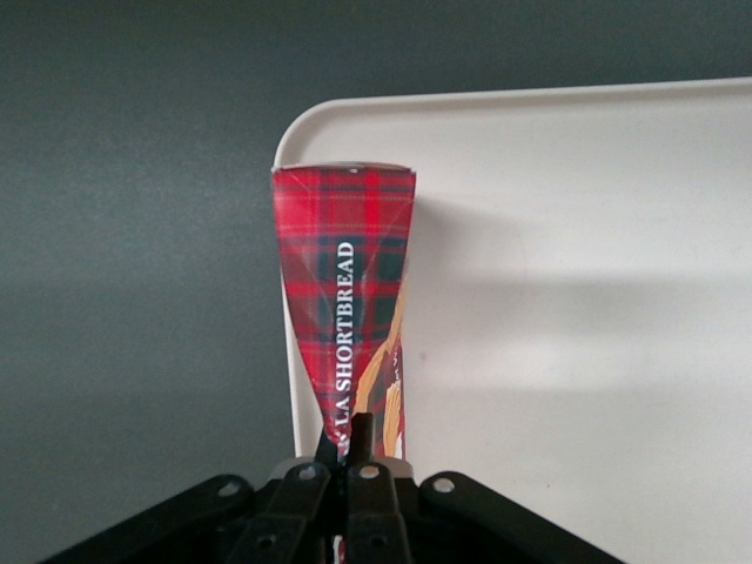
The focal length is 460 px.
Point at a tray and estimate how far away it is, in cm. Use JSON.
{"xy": [578, 316], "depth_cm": 23.9}
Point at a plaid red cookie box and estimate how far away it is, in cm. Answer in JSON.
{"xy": [343, 214], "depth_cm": 12.5}
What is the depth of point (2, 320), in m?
0.243
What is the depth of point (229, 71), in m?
0.228
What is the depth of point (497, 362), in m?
0.242
